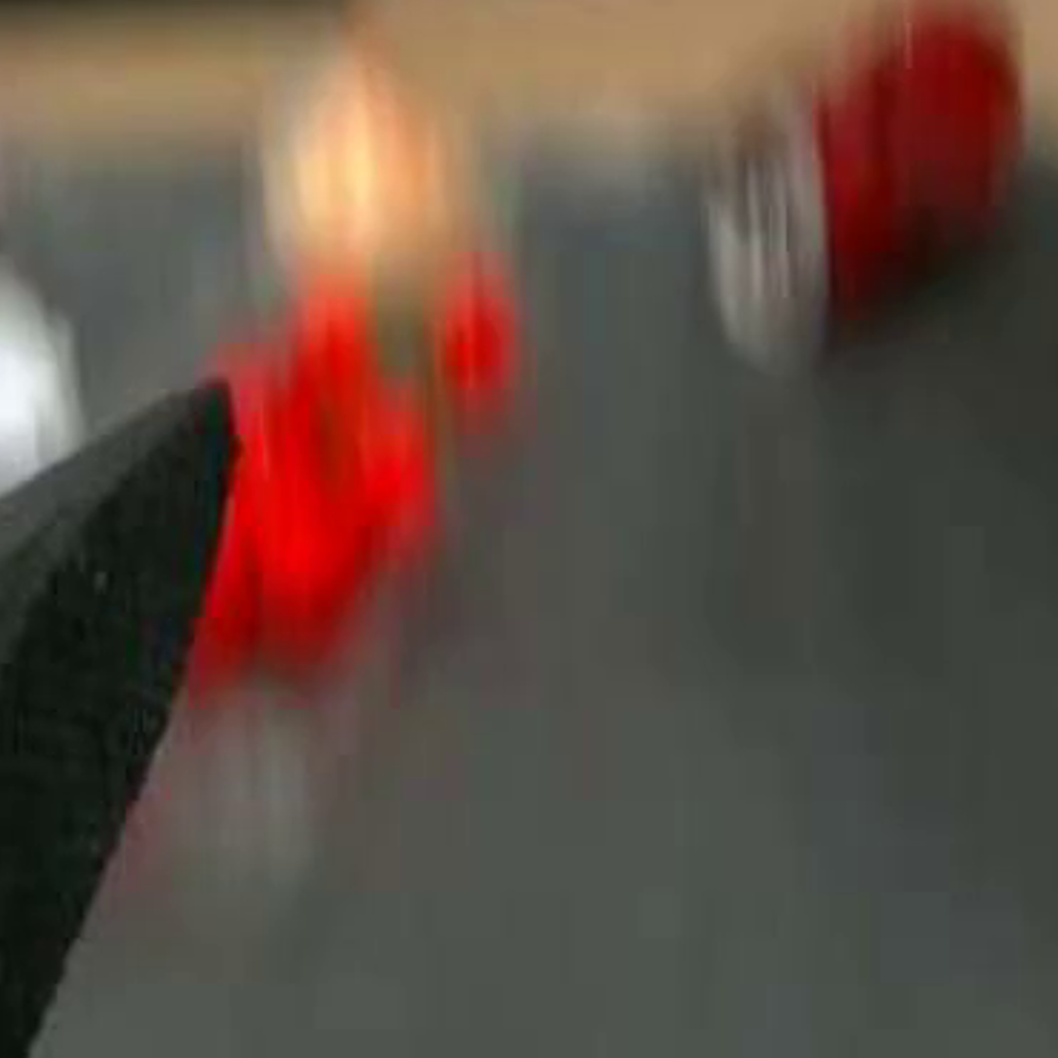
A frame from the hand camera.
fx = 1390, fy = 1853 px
[INFO] length estimate for the crushed red can at <870, 175>: 13 centimetres.
[INFO] camera range to the crushed red can at <870, 175>: 45 centimetres.
